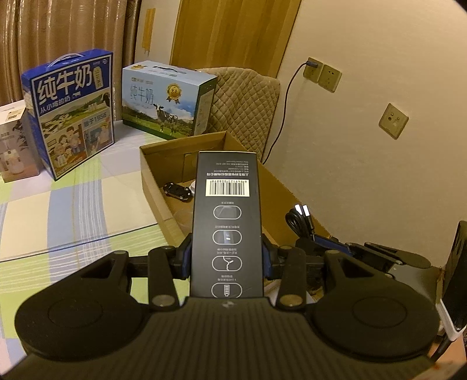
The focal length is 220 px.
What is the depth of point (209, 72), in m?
0.692
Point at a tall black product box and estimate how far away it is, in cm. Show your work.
Pixel: (227, 222)
Opposite edges: (192, 224), (260, 225)
Span in the image = √((260 − 192)² + (225 − 224)²) = 68 px
True span ≈ 4.0 cm
Distance = focal length × true span / span in the image = 220 × 4.0 / 68 = 12.9 cm
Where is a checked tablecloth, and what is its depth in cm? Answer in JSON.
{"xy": [73, 210], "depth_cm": 39.6}
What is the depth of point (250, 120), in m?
0.917
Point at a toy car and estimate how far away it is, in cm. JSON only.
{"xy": [178, 191], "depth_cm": 48.5}
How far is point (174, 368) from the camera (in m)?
0.035
